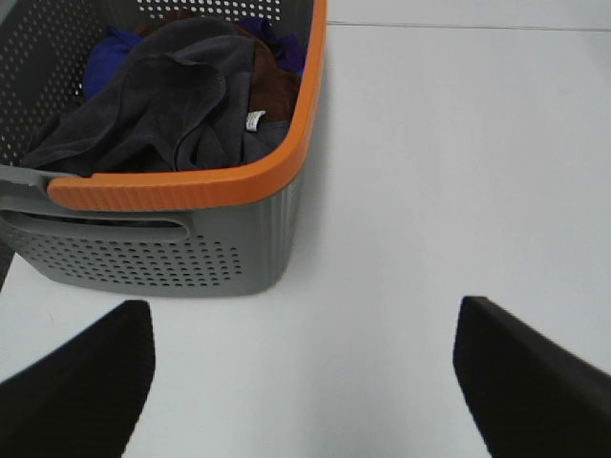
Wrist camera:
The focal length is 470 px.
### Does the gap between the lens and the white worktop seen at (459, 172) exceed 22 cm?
Yes

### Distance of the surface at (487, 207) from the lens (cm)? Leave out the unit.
49

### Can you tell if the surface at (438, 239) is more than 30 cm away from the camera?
Yes

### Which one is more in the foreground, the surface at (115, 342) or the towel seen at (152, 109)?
surface at (115, 342)

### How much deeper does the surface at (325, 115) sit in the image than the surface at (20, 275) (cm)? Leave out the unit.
12

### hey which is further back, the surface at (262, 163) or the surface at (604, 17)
surface at (604, 17)

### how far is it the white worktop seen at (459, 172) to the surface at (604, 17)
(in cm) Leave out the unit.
39

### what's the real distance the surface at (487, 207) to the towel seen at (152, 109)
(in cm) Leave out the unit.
35

